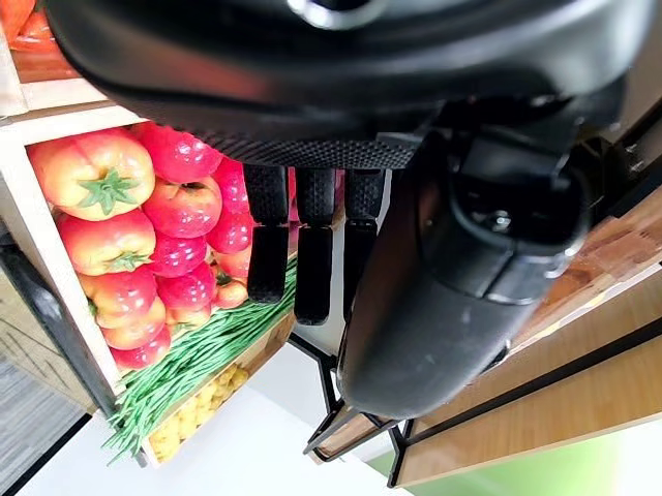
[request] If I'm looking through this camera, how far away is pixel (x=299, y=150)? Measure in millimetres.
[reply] around 82 millimetres
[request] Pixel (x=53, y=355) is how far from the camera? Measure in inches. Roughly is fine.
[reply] around 24 inches
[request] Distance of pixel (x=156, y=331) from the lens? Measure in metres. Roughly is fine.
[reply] around 0.40 metres
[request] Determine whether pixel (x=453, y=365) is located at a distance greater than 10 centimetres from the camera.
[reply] no
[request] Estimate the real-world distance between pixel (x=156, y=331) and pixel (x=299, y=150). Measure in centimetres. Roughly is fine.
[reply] around 41 centimetres
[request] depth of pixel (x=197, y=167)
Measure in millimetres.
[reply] around 292 millimetres
